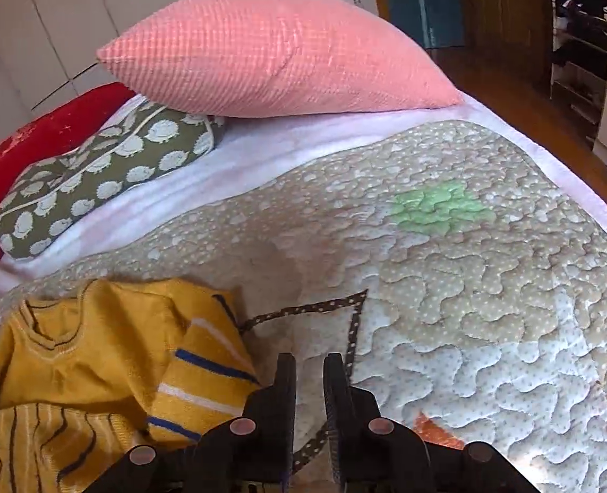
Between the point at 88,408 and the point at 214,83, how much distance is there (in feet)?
0.95

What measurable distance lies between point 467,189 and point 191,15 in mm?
280

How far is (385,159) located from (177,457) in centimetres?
30.4

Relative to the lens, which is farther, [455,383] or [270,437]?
[455,383]

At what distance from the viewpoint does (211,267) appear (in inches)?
10.32

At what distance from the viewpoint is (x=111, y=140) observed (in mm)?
410

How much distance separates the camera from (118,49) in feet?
0.61

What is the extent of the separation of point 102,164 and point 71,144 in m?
0.45

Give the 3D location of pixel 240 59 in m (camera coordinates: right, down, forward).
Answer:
(-0.055, -0.166, 0.250)

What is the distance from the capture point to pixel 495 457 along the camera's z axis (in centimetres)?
5.6

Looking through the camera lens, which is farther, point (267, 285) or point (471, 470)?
point (267, 285)

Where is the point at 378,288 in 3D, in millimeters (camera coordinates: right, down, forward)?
(47, 26, 198)

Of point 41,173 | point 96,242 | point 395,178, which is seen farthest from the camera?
point 41,173

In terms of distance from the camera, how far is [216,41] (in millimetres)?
229

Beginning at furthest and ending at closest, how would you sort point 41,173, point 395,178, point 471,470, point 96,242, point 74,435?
point 41,173 > point 96,242 > point 395,178 > point 74,435 > point 471,470

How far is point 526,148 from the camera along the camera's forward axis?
0.27 m

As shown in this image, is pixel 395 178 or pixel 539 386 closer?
pixel 539 386

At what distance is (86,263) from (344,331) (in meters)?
0.31

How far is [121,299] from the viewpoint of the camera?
0.764 feet

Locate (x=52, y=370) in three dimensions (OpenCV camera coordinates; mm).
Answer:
(-229, 105, 214)

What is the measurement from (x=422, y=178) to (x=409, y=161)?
0.03 metres

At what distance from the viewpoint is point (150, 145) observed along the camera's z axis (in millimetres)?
391

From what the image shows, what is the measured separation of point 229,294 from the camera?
0.763 ft
